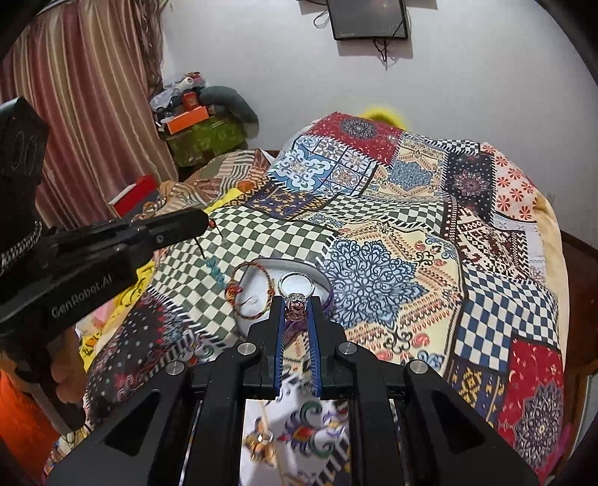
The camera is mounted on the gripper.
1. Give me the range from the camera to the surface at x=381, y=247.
The camera is 0.274 metres from the surface at x=381, y=247.
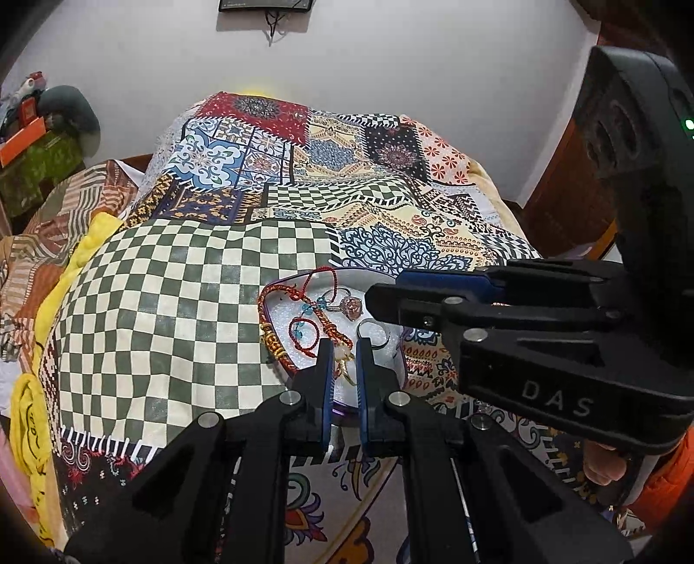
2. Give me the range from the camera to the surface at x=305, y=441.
The camera is 0.065 metres from the surface at x=305, y=441.
